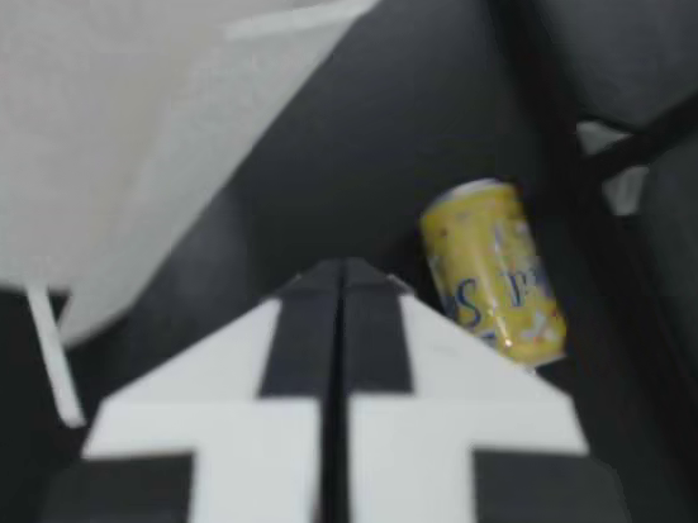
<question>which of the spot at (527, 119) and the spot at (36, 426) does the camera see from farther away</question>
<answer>spot at (527, 119)</answer>
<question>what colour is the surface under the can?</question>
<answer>it's a dark, nearly black colour.</answer>
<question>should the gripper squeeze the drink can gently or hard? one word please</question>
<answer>gently</answer>
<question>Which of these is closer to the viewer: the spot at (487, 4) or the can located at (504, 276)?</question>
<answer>can located at (504, 276)</answer>
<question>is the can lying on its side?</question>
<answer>yes, it's on its side</answer>
